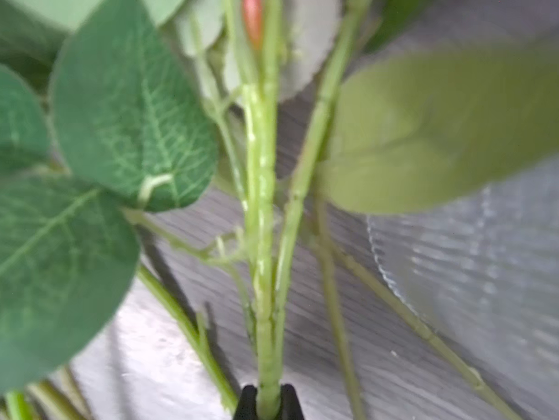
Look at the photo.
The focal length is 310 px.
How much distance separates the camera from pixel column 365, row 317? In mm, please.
The camera is 116 mm from pixel column 365, row 317.

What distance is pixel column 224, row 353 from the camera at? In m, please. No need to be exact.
About 0.12 m.

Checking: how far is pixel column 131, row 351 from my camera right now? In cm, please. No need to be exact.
I'd say 11 cm.

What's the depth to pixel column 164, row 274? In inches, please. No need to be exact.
I'd estimate 4 in.

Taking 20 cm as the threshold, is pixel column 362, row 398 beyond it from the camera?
No

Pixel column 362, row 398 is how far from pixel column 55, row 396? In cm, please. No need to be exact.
~12 cm

